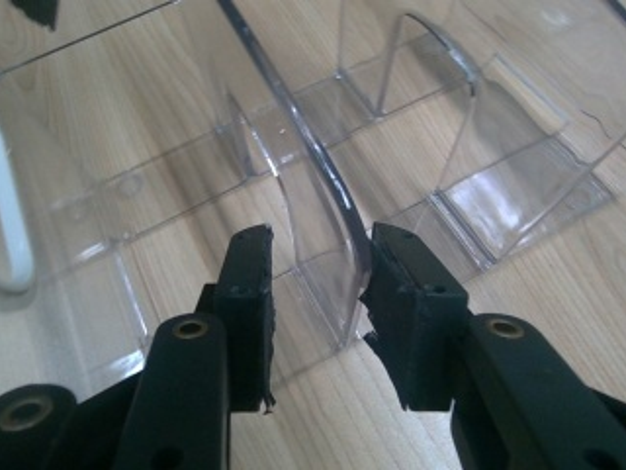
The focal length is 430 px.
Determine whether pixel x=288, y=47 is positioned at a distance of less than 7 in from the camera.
No.
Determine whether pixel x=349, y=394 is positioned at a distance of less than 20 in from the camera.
Yes.
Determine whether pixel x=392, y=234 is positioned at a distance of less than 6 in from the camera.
Yes.
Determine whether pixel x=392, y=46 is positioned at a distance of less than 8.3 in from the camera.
No.
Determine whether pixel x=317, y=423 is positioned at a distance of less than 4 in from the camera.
No.
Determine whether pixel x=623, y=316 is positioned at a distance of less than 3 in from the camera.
No.
